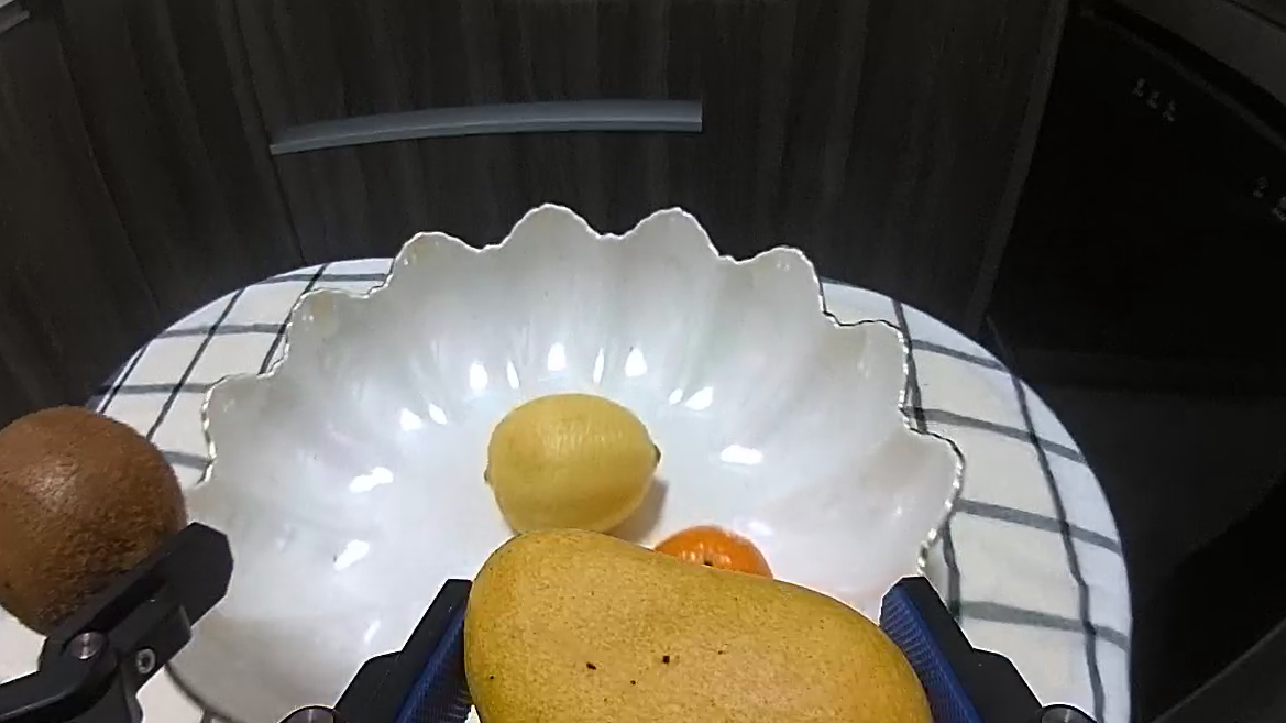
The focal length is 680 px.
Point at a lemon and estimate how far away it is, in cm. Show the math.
Position in the image: (571, 459)
Endpoints: (486, 464), (658, 462)
Size in the image = sqrt((658 - 486)^2 + (464 - 462)^2) = 172 px
True size ≈ 6.3 cm
Distance = focal length * true size / size in the image = 680 * 6.3 / 172 = 24.9 cm
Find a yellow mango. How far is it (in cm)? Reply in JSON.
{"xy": [703, 696], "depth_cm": 8.1}
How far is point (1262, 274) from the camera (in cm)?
34.0
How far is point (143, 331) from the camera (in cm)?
91.7
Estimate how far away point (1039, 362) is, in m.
0.72
